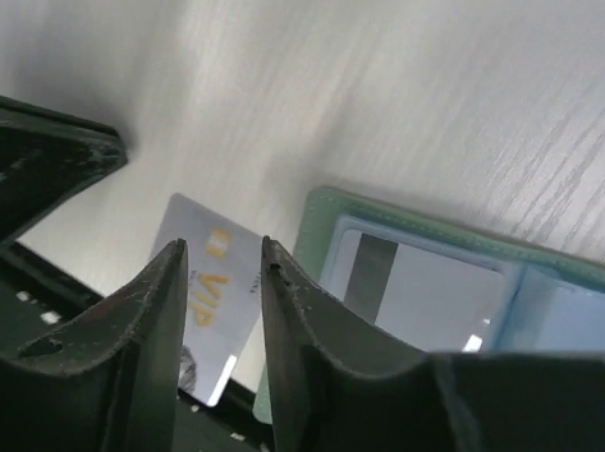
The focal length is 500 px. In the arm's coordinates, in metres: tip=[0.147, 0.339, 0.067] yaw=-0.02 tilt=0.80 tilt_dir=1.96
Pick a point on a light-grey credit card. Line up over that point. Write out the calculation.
Light-grey credit card: at (224, 249)
Going straight down, the gripper lands at: (275, 216)
Gap right in the image ≈ -0.022 m
Gap up in the image ≈ -0.016 m
Image right, in the arm's axes = (cos(yaw), sin(yaw)) = (cos(-0.02), sin(-0.02)) = (1.000, -0.020)
Image up, in the arm's axes = (-sin(yaw), cos(yaw)) = (0.020, 1.000)
Move = gap right · image right + gap up · image up = -0.022 · (1.000, -0.020) + (-0.016) · (0.020, 1.000) = (-0.022, -0.016) m
New position = tip + move = (0.147, 0.339) + (-0.022, -0.016) = (0.125, 0.323) m
Distance to move = √((-0.022)² + (-0.016)²) = 0.027 m
Lined up already (within 0.02 m)? 0.027 ≥ 0.02, so no
